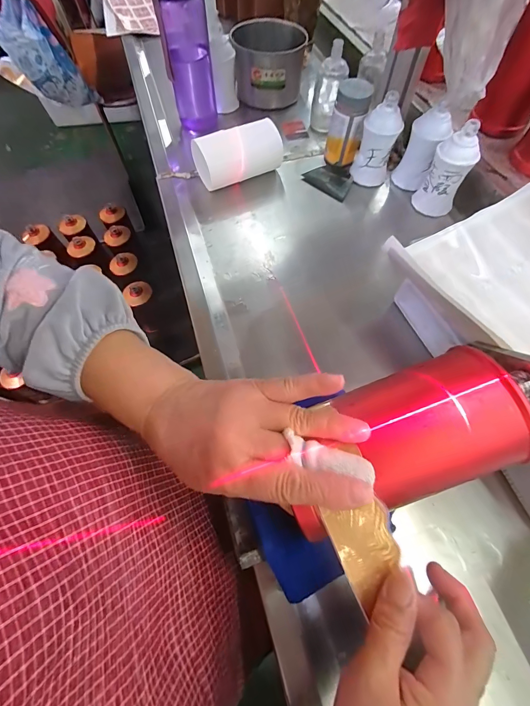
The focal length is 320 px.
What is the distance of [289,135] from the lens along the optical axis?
577 millimetres

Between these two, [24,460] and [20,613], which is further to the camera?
[24,460]

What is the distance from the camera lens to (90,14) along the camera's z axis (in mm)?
1858

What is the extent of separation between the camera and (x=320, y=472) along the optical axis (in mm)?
185

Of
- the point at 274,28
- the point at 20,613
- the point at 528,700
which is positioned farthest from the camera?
the point at 274,28

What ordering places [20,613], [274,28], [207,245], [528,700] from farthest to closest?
[274,28] → [207,245] → [528,700] → [20,613]

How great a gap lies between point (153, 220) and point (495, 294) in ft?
4.897

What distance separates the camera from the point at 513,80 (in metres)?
0.458

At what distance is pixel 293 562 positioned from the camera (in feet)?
0.806

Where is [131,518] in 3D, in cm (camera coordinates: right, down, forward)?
(-9.3, 11.4, 22.6)

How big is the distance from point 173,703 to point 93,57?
1.706 meters

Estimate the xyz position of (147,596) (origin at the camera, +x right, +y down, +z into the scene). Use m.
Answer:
(-0.078, 0.160, 0.217)

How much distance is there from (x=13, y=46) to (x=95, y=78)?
41.9 cm

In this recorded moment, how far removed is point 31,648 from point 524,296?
0.490m

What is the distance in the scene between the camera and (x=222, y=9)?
30.82 inches

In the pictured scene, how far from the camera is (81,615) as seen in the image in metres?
0.164

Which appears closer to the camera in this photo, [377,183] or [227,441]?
[227,441]

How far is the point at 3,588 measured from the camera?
13.5 cm

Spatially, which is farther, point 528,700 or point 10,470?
point 528,700

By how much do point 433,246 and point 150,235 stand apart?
1136mm

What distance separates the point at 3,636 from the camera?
0.418 ft

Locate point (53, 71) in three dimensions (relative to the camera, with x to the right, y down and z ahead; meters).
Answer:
(-0.645, -0.863, 0.937)

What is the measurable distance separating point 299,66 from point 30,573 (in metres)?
0.763
